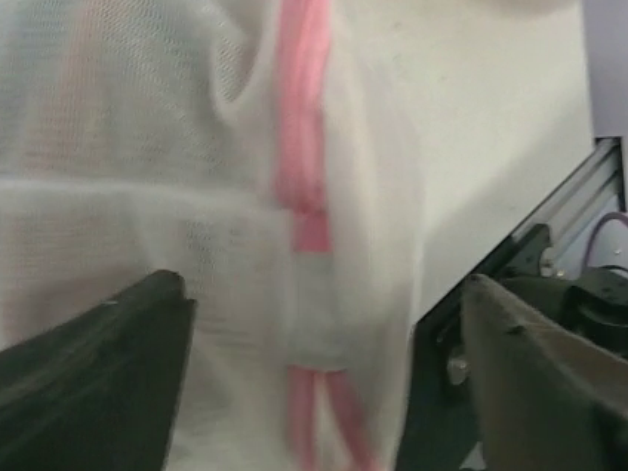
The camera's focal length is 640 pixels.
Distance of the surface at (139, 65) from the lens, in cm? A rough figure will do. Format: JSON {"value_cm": 14}
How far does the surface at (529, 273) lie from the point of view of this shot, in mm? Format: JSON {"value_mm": 533}
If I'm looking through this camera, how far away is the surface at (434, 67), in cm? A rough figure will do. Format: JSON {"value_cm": 43}
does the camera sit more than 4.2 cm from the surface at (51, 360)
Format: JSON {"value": true}
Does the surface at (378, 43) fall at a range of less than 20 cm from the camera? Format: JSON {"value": false}
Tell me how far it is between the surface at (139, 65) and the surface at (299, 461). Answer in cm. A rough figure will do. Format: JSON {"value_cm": 11}
